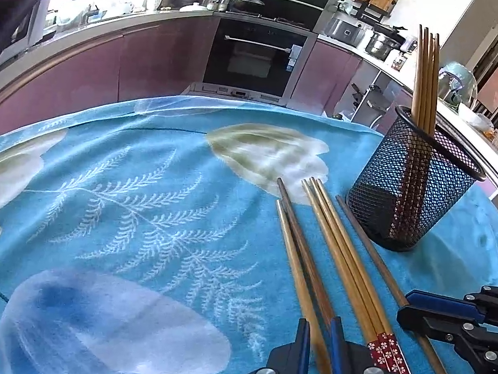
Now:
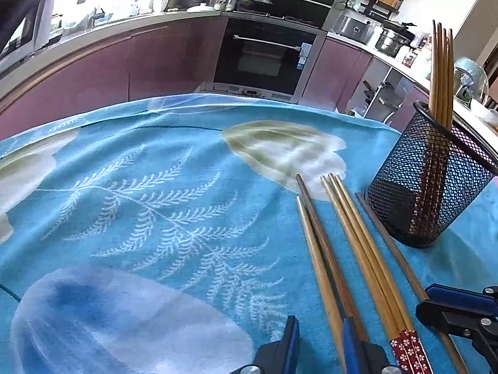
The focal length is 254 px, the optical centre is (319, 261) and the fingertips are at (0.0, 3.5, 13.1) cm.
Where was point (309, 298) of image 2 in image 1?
[286, 300]
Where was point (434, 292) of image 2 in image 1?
[415, 298]
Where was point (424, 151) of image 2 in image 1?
[405, 156]
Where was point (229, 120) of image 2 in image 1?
[214, 123]
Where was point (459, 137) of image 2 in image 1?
[441, 141]
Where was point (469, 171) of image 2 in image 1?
[450, 175]
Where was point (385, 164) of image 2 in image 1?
[367, 168]
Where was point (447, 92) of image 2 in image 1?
[431, 97]
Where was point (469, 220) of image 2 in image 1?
[452, 223]
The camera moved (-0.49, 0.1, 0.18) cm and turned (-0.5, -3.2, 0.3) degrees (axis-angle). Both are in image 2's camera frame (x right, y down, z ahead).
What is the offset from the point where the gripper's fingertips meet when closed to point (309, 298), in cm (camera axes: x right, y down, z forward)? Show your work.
In image 1: (286, 300)
Lens distortion: small
Corrected for the turn = (286, 300) rotated by (0.5, 3.2, -0.3) degrees = (301, 298)
Disparity in x = 301 - 309 = -8 px, too small to triangulate
Depth ≈ 14.4 cm
Right of the camera = (x - centre x) · depth / focal length = (309 - 319) · 14.4 / 254 = -0.6 cm
Down from the camera = (y - centre y) · depth / focal length = (298 - 261) · 14.4 / 254 = 2.1 cm
Offset = (right, down, depth) - fingertips = (-0.6, 2.1, 14.4) - (0.0, 3.5, 13.1) = (-0.6, -1.4, 1.3) cm
Is that point where the fingertips would close? no
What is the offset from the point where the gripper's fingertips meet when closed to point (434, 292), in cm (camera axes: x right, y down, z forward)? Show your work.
In image 1: (415, 298)
Lens distortion: small
Corrected for the turn = (415, 298) rotated by (0.5, 3.2, -0.3) degrees = (432, 296)
Disparity in y = 296 - 292 = 4 px, too small to triangulate
Depth ≈ 16.8 cm
Right of the camera ≈ 8.2 cm
Down from the camera ≈ 2.3 cm
Offset = (right, down, depth) - fingertips = (8.2, 2.3, 16.8) - (0.0, 3.5, 13.1) = (8.2, -1.2, 3.7) cm
Is that point where the fingertips would close? no
